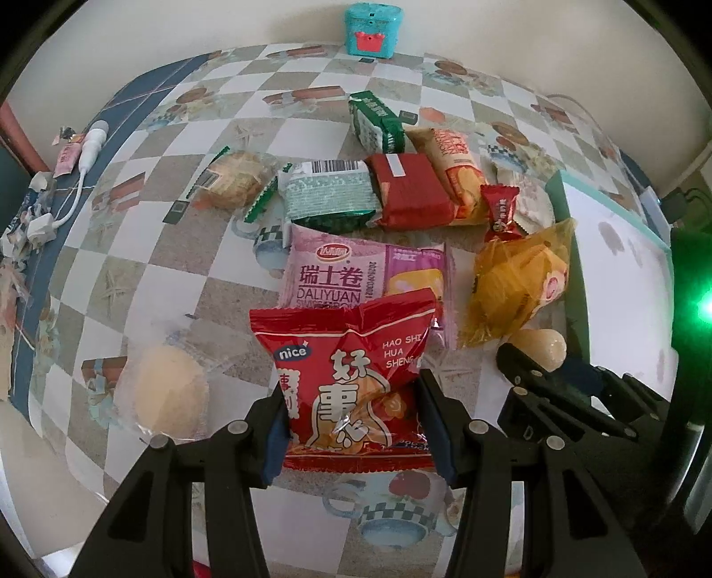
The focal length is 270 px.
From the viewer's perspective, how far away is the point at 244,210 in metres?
0.191

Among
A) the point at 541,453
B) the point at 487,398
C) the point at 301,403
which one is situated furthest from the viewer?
the point at 487,398

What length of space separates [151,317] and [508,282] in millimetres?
242

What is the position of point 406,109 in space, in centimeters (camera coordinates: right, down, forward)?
(5.5, -21.3, 23.7)

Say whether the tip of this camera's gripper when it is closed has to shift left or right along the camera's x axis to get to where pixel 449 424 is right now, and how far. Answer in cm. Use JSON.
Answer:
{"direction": "right", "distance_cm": 3.1}

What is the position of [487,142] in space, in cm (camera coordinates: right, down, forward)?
(14.2, -17.6, 23.0)

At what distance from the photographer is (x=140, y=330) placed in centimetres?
15.9

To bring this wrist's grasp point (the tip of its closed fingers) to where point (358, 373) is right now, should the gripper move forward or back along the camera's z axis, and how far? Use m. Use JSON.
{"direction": "back", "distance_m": 0.035}

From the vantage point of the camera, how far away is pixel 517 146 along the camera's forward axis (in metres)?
0.234

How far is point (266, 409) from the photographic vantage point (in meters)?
0.087

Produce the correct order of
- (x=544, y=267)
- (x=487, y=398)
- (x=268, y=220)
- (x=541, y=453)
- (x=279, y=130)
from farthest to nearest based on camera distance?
(x=279, y=130) > (x=268, y=220) > (x=487, y=398) > (x=544, y=267) > (x=541, y=453)

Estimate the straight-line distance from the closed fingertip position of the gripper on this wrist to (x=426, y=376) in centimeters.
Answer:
4.0

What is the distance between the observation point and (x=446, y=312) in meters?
0.152

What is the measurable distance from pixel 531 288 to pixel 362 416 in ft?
0.385

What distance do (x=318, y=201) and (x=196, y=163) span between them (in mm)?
153

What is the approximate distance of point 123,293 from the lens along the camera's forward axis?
166 millimetres

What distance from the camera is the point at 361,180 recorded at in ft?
0.565

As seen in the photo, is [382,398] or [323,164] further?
[323,164]

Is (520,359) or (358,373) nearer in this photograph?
(358,373)

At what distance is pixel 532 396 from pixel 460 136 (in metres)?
0.189

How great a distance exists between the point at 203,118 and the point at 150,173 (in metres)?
0.093

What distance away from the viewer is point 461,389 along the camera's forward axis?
0.161 metres

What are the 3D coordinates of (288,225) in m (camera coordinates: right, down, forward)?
(-0.042, -0.051, 0.164)

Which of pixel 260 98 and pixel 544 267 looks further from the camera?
pixel 260 98

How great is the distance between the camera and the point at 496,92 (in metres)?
0.275

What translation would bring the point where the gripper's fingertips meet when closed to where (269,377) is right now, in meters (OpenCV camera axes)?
(-0.052, 0.009, 0.027)

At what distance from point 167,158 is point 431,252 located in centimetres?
28.0
